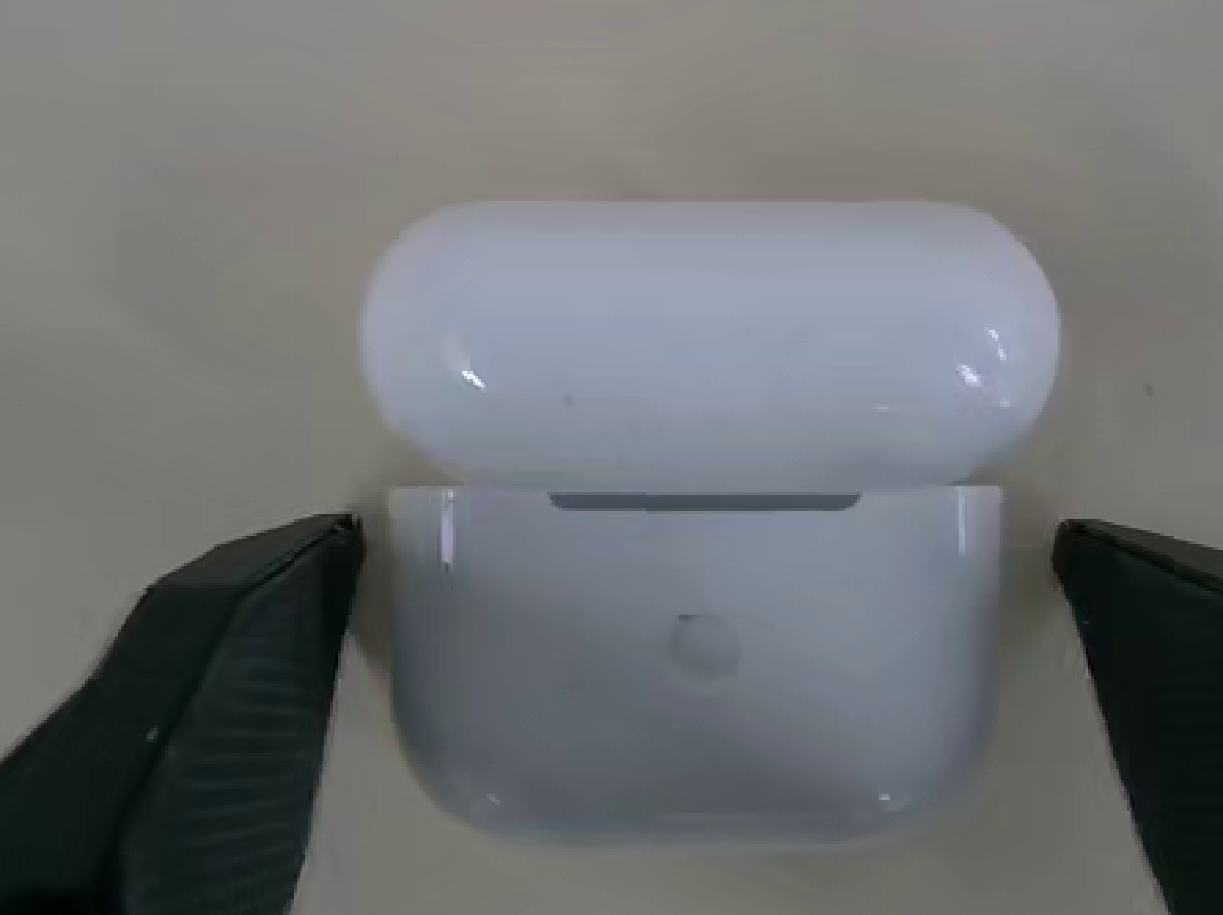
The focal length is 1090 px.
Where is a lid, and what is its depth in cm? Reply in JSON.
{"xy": [556, 347], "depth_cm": 7.2}
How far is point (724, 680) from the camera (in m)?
0.085
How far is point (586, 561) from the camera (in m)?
0.085
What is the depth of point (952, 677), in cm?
8.7
